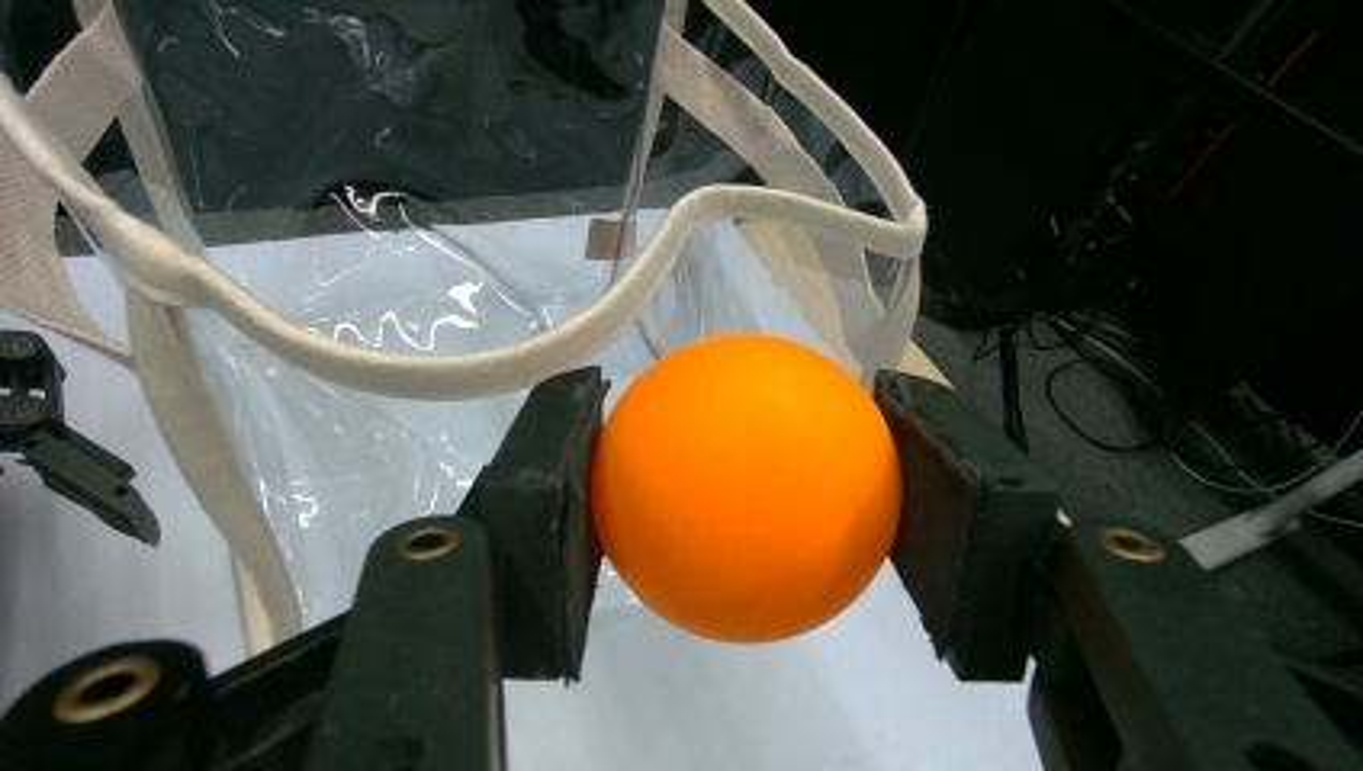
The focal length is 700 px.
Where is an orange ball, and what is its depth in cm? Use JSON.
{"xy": [744, 460], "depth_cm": 8.4}
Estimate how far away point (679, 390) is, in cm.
9.1
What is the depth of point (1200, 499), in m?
1.39
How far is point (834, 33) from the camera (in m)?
1.26
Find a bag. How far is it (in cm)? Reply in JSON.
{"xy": [451, 200], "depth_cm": 41.2}
